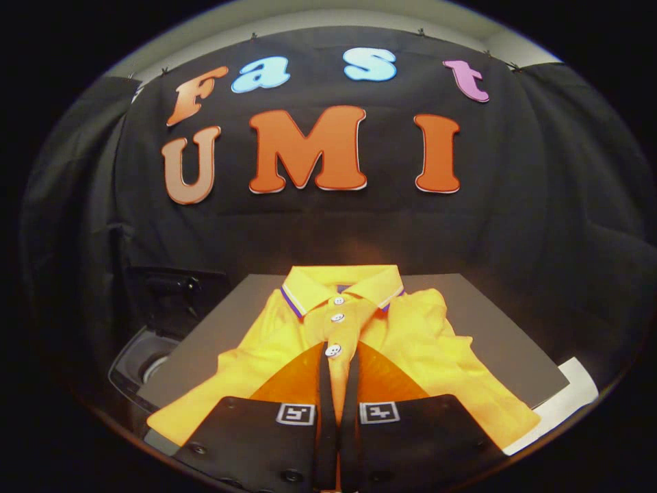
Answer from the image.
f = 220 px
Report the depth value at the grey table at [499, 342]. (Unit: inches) 7.2 inches.
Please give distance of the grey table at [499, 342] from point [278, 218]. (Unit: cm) 71.0 centimetres.
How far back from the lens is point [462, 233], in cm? 70.6 centimetres.
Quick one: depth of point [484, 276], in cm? 75.0 centimetres.
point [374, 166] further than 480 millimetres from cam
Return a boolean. True
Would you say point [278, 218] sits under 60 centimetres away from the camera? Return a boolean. False
